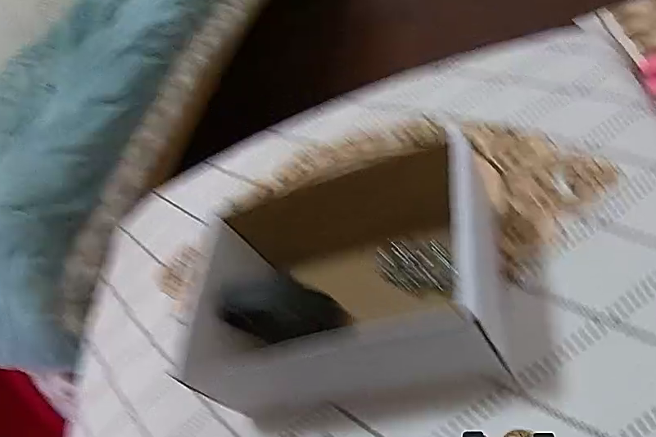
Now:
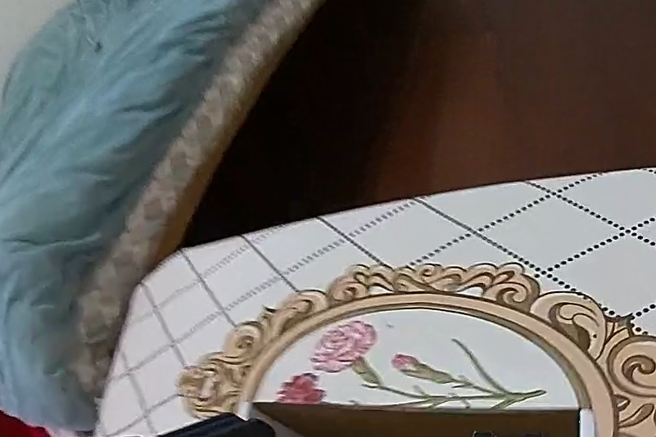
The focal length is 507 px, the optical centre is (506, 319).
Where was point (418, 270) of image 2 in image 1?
[347, 140]
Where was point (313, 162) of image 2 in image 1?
hidden
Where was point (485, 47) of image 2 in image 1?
[408, 37]
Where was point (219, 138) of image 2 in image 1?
[178, 127]
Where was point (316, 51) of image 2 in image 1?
[254, 67]
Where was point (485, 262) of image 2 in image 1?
[398, 121]
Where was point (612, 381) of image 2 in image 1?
[499, 165]
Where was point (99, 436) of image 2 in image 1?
[86, 351]
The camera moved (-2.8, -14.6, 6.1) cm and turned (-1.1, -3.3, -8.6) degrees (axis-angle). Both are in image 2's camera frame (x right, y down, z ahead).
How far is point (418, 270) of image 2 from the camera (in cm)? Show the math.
Same point in image 1: (347, 140)
Lens distortion: too large to triangulate
Depth ≈ 34.8 cm
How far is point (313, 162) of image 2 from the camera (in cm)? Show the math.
Same point in image 1: hidden, so can't triangulate
Depth ≈ 118.9 cm
